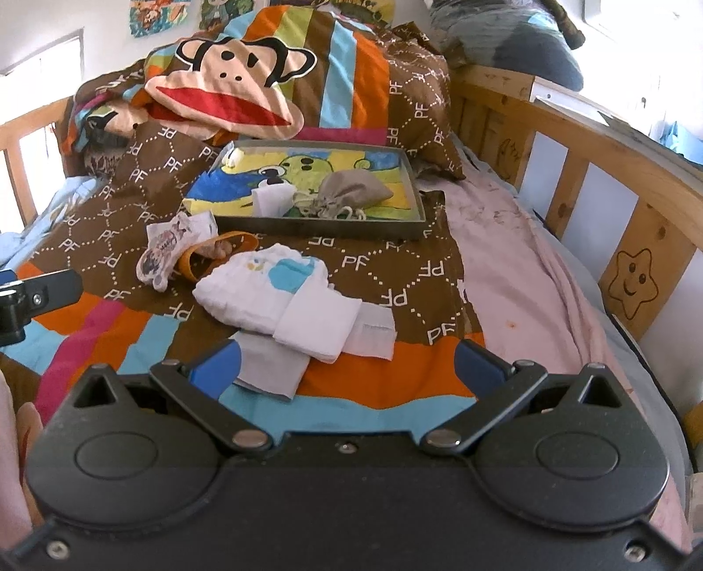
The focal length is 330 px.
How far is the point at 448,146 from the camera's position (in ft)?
1.765

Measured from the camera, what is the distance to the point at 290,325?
0.285m

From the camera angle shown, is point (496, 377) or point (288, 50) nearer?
point (496, 377)

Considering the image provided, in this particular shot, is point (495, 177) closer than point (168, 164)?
No

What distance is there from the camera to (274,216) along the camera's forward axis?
42.3 cm

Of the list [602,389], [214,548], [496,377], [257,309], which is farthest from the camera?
[257,309]

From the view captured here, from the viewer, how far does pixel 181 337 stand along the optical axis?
29.2 centimetres

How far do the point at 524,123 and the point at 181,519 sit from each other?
0.781 m

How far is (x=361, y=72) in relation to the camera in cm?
54.3

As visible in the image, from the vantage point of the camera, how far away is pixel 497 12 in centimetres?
69.0

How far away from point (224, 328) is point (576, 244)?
0.530 metres

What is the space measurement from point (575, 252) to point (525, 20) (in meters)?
0.758

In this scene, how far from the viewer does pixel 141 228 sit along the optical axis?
1.370ft

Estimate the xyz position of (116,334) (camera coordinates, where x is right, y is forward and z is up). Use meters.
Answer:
(-0.242, 0.283, -0.057)

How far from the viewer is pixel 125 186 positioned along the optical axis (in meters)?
0.468

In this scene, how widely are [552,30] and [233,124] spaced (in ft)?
3.063

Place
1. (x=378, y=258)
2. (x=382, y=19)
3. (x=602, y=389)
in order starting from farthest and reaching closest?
(x=382, y=19) → (x=378, y=258) → (x=602, y=389)

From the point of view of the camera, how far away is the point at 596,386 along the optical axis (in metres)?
0.072

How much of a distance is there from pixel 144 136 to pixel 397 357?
0.567 m

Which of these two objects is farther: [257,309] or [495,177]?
[495,177]

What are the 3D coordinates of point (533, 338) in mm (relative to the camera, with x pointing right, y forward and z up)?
(189, 303, -61)

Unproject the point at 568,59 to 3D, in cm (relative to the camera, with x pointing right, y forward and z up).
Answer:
(61.4, 62.9, 61.5)

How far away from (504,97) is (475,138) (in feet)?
0.591
